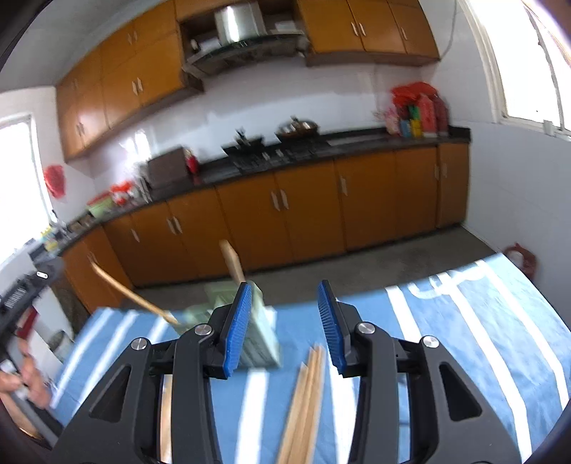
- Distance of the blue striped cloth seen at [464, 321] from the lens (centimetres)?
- Around 28.5 cm.
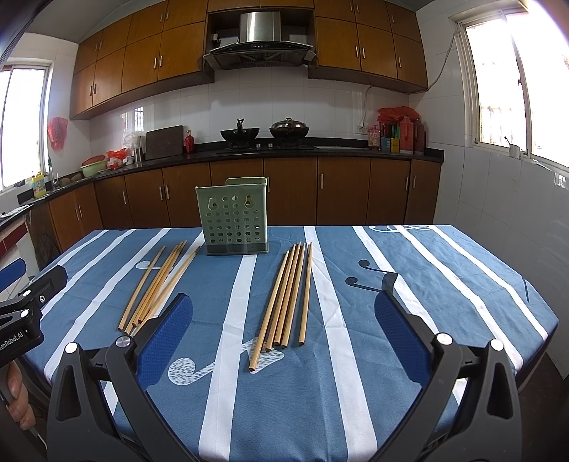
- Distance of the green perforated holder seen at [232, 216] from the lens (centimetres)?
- Around 40.8 cm.
